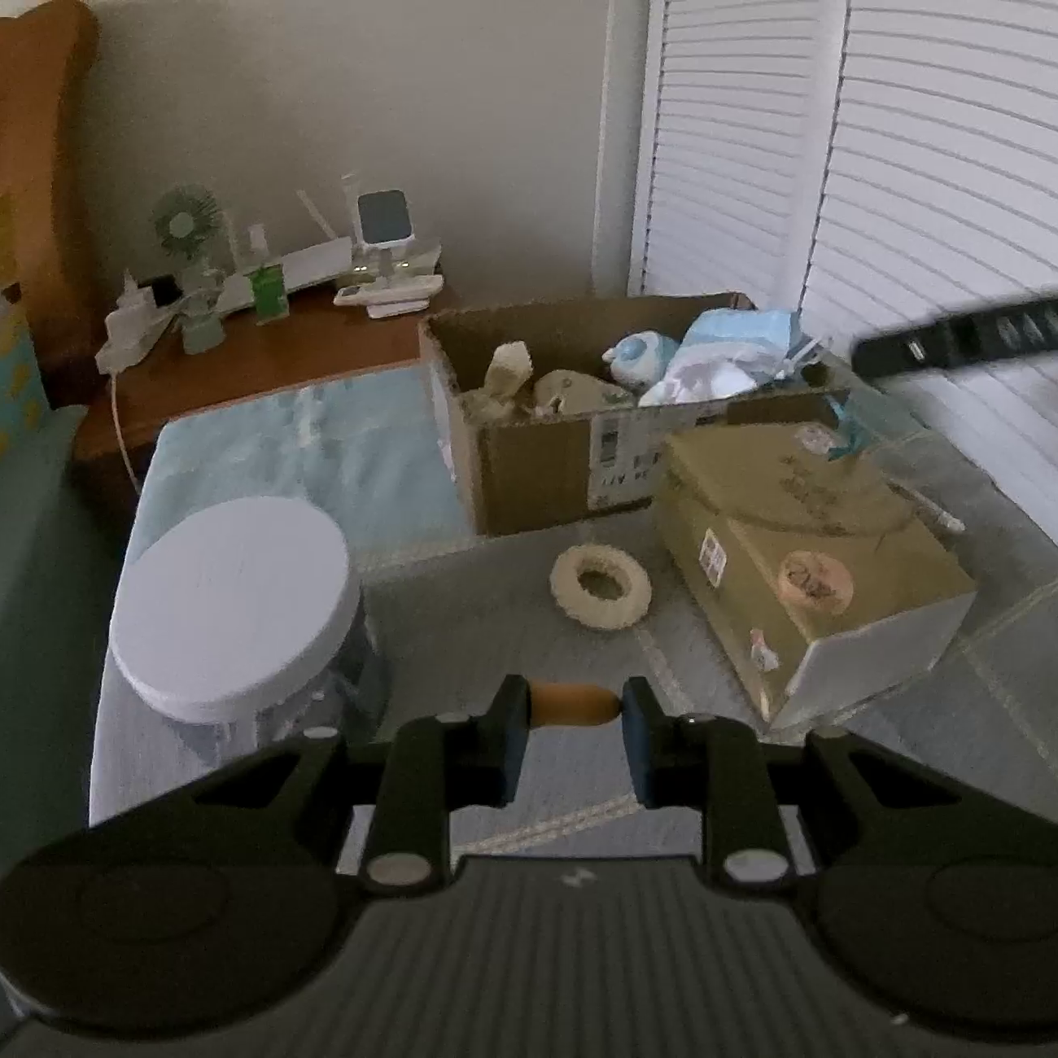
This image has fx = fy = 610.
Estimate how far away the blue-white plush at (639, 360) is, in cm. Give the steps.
Actual size ≈ 4.5 cm
Endpoints: (614, 380), (670, 337)
Apparent size = √((670 - 614)² + (380 - 337)²) = 71 px
Distance from the camera = focal length × actual size / apparent size = 610 × 4.5 / 71 = 38.7 cm
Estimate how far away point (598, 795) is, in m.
0.208
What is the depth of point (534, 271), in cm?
94.3
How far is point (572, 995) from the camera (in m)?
0.043
